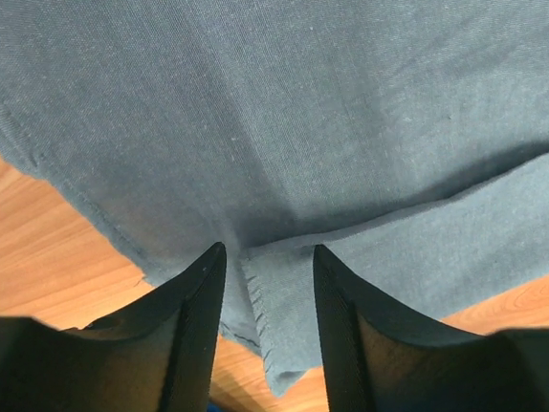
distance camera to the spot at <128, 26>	4.4 in.
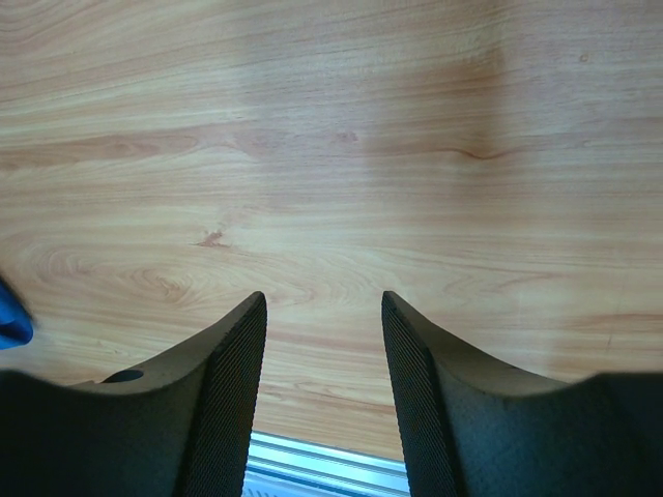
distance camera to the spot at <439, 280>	8.3 in.
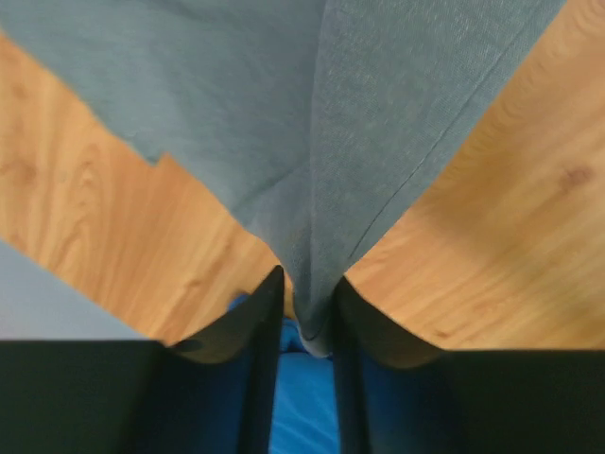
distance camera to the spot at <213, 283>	11.9 in.
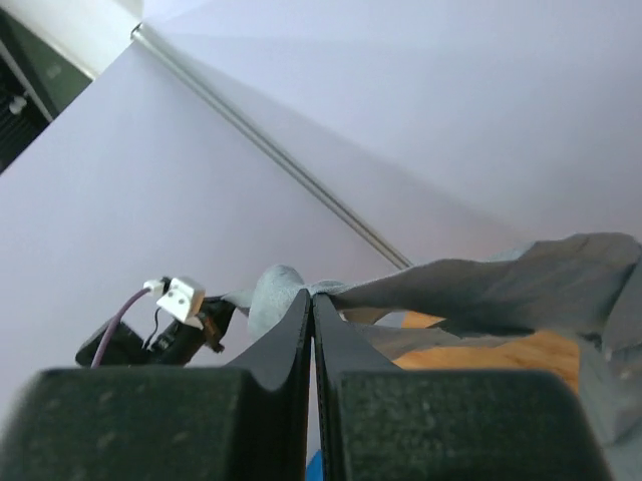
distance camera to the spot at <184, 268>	34.9 in.
